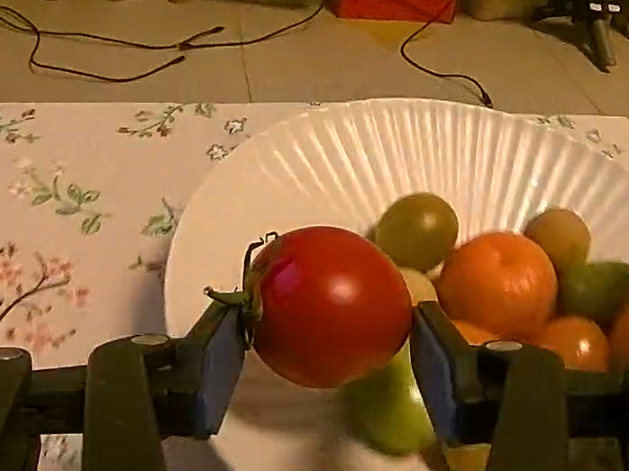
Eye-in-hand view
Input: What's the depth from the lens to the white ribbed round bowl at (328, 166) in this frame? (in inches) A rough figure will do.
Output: 10
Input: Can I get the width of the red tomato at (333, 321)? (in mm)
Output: 33
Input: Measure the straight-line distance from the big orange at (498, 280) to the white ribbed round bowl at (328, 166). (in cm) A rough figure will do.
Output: 8
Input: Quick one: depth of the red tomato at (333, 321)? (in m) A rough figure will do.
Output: 0.14
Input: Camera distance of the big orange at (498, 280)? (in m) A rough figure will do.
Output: 0.21
